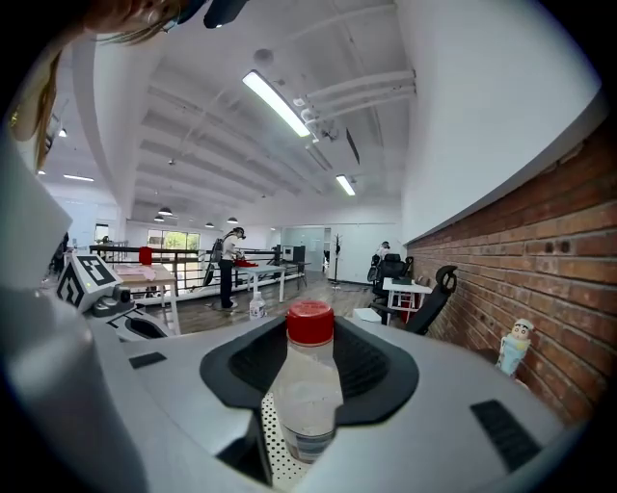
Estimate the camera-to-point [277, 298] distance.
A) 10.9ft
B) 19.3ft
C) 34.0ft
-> A
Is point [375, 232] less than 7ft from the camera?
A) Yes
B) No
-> B
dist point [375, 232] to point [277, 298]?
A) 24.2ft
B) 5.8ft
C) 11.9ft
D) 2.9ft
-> C
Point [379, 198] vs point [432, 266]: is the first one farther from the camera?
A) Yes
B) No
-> A
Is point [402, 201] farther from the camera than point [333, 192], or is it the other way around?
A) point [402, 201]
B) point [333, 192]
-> B
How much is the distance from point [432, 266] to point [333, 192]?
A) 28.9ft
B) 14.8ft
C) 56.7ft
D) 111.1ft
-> B
